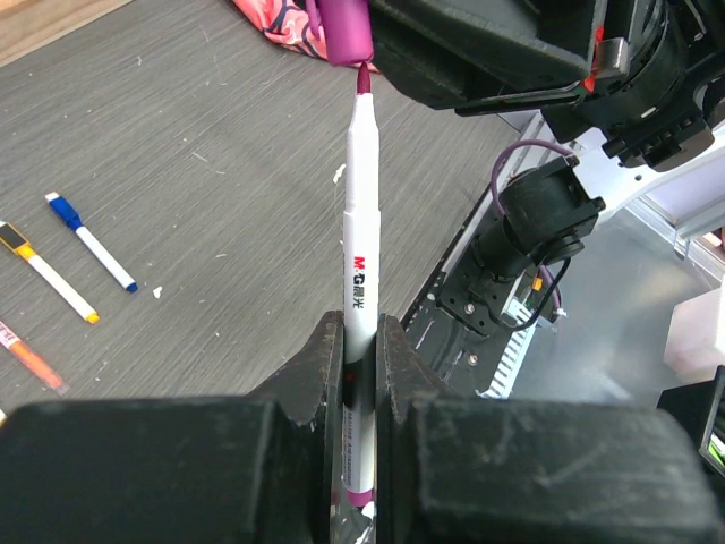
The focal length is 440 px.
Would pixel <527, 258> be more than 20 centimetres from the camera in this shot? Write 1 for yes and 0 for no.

1

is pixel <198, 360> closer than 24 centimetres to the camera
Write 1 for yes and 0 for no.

0

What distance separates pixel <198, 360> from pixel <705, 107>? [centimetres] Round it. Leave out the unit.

38

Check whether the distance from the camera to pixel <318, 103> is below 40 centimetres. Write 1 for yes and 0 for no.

0

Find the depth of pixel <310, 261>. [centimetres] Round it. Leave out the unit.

45

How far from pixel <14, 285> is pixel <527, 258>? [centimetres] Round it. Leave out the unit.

46

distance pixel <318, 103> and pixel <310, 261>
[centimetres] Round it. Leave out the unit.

22

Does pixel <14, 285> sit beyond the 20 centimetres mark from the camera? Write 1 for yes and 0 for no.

1

